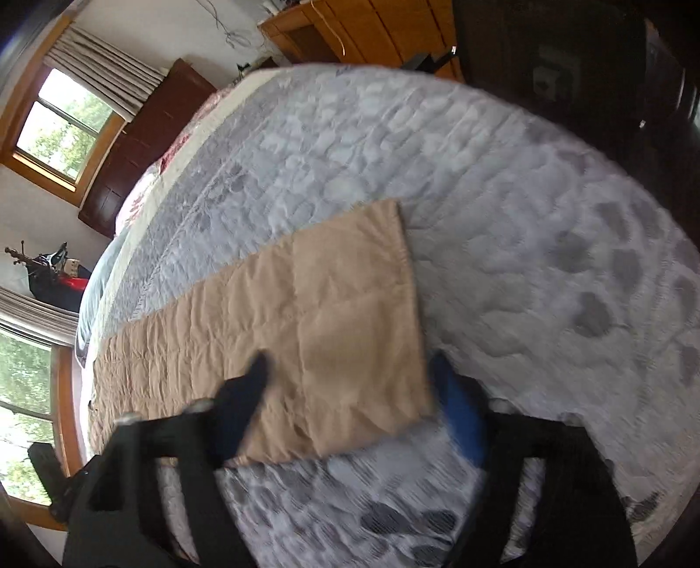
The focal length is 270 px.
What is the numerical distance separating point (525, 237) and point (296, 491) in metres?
0.18

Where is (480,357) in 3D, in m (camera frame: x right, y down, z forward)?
(0.052, 0.029, 0.096)

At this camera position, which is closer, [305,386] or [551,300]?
[551,300]

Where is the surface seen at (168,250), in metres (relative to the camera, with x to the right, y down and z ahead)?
(-0.217, -0.042, 0.262)

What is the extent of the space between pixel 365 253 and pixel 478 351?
2.79 inches

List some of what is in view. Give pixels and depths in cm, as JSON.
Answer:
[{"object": "sleeve", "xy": [315, 331], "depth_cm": 13.4}, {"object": "grey-and-white floral bedspread", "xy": [502, 218], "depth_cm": 10.8}]

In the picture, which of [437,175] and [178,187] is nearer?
[437,175]

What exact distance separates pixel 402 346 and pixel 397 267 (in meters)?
0.04

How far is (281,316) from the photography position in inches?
5.81

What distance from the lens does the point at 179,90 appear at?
146.3cm

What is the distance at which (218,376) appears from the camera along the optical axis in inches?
6.10

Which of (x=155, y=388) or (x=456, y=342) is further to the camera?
(x=155, y=388)

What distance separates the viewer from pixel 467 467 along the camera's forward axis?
9.1 centimetres

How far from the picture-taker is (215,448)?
6.1 cm

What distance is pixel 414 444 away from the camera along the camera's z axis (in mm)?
106

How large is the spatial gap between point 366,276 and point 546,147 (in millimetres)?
131

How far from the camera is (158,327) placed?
21.5cm

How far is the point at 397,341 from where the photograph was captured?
0.369 ft
